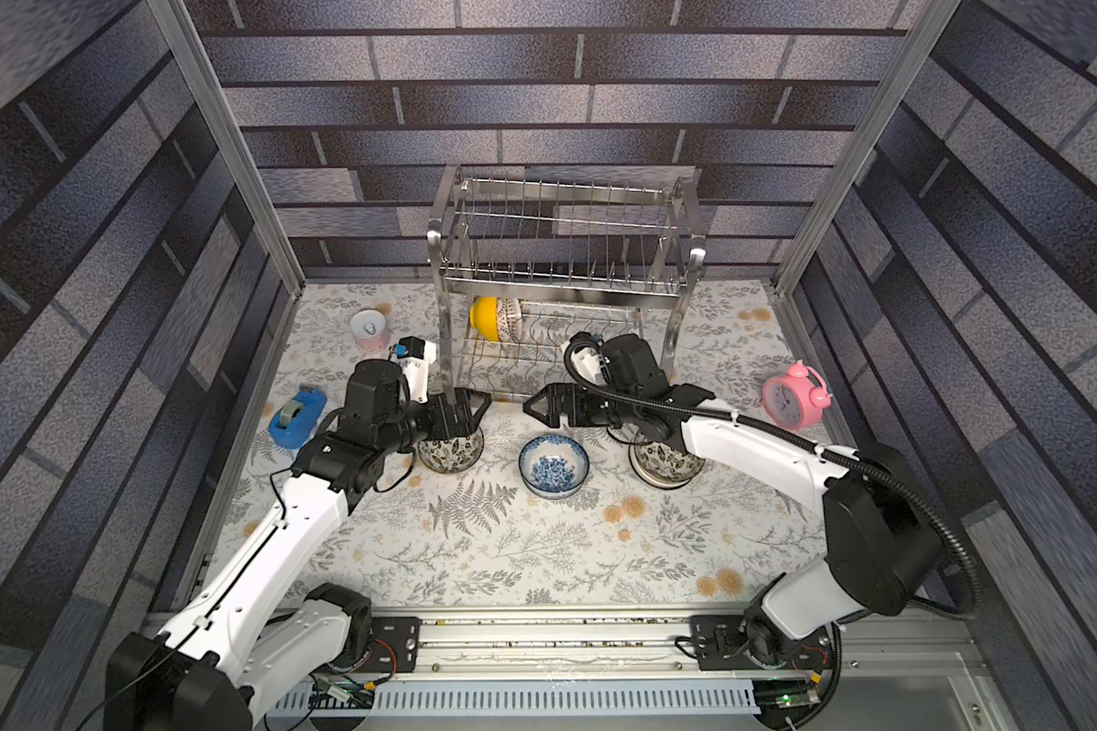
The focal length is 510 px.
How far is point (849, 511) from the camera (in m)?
0.437
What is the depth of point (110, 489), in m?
0.703
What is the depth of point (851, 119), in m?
0.964
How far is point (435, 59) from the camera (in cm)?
88.0
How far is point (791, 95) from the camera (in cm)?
93.6
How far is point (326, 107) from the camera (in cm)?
94.6
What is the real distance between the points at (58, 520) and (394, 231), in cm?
76.1
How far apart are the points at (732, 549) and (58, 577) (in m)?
0.946
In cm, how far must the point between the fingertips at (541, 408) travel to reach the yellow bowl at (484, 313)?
26.3
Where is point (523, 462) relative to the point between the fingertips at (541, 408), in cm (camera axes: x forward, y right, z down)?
3.3, -2.9, 9.9
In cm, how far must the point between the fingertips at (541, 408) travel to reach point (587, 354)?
12.9
